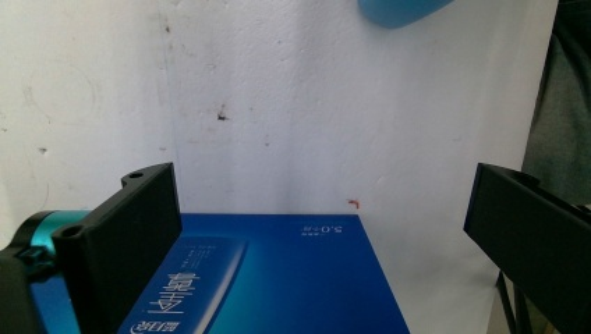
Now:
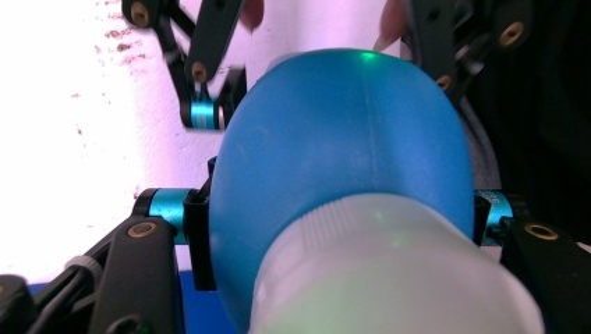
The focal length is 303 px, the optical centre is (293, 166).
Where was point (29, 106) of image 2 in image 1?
out of view
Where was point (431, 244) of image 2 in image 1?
out of view
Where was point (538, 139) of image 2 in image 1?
out of view
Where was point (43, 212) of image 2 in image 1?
[115, 125]
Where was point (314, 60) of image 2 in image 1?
moved
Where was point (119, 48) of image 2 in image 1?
out of view
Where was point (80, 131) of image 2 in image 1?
[169, 28]
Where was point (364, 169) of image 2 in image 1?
out of view
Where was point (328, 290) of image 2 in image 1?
out of view
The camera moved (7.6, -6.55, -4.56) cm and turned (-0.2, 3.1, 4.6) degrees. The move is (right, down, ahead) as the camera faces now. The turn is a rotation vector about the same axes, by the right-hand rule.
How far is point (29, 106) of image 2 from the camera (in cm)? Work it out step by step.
In image 1: out of view, so can't triangulate
Estimated depth ≈ 25.8 cm
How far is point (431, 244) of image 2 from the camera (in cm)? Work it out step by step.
In image 1: out of view, so can't triangulate
Estimated depth ≈ 5.7 cm
